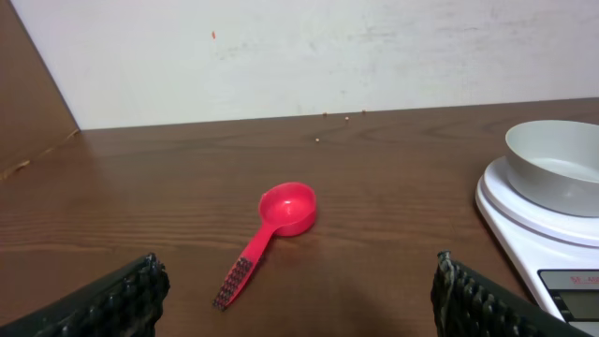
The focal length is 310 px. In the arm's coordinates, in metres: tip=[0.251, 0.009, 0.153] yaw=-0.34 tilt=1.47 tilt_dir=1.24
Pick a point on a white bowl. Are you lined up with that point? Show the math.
White bowl: pixel (554, 145)
Where the gripper would land if lowered vertically: below the image
Error right in the image ≈ 0.268 m
Error up in the image ≈ 0.232 m
Image right, in the arm's axes = (cos(yaw), sin(yaw)) = (cos(-0.34), sin(-0.34)) = (0.943, -0.333)
Image up, in the arm's axes = (-sin(yaw), cos(yaw)) = (0.333, 0.943)
Move = error right * image right + error up * image up = 0.268 * (0.943, -0.333) + 0.232 * (0.333, 0.943) = (0.330, 0.130) m
Target = tip + move = (0.251, 0.009) + (0.330, 0.130) = (0.581, 0.139) m
Distance to move = sqrt(0.330^2 + 0.130^2) = 0.355 m
Lined up (within 0.02 m)? 0.355 >= 0.02, so no
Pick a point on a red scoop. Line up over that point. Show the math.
Red scoop: pixel (287, 202)
Where the gripper would land if lowered vertically: below the image
Error right in the image ≈ -0.031 m
Error up in the image ≈ 0.223 m
Image right, in the arm's axes = (cos(yaw), sin(yaw)) = (cos(-0.34), sin(-0.34)) = (0.943, -0.333)
Image up, in the arm's axes = (-sin(yaw), cos(yaw)) = (0.333, 0.943)
Move = error right * image right + error up * image up = -0.031 * (0.943, -0.333) + 0.223 * (0.333, 0.943) = (0.045, 0.221) m
Target = tip + move = (0.251, 0.009) + (0.045, 0.221) = (0.296, 0.230) m
Distance to move = sqrt(0.045^2 + 0.221^2) = 0.226 m
Already lined up (within 0.02 m)? 0.226 >= 0.02, so no
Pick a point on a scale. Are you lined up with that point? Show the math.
Scale: pixel (547, 239)
Where the gripper would land if lowered vertically: below the image
Error right in the image ≈ 0.208 m
Error up in the image ≈ 0.134 m
Image right, in the arm's axes = (cos(yaw), sin(yaw)) = (cos(-0.34), sin(-0.34)) = (0.943, -0.333)
Image up, in the arm's axes = (-sin(yaw), cos(yaw)) = (0.333, 0.943)
Move = error right * image right + error up * image up = 0.208 * (0.943, -0.333) + 0.134 * (0.333, 0.943) = (0.241, 0.057) m
Target = tip + move = (0.251, 0.009) + (0.241, 0.057) = (0.492, 0.066) m
Distance to move = sqrt(0.241^2 + 0.057^2) = 0.248 m
Lined up (within 0.02 m)? 0.248 >= 0.02, so no
